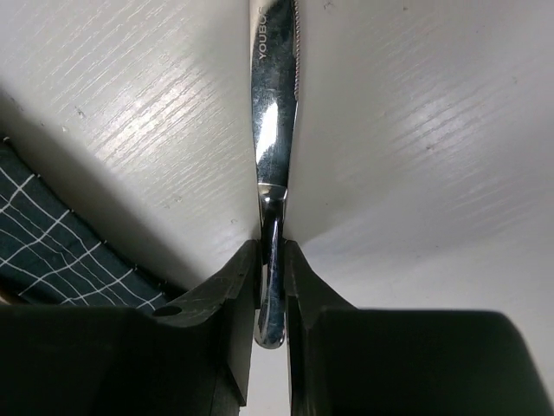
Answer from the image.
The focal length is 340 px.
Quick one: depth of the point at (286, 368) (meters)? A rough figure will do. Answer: 0.19 meters
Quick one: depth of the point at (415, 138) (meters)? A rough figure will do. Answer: 0.12 meters
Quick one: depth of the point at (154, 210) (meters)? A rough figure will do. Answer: 0.14 meters
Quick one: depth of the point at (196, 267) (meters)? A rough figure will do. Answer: 0.16 meters
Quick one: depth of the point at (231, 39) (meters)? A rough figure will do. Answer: 0.11 meters
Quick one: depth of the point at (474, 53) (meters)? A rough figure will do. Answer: 0.11 meters
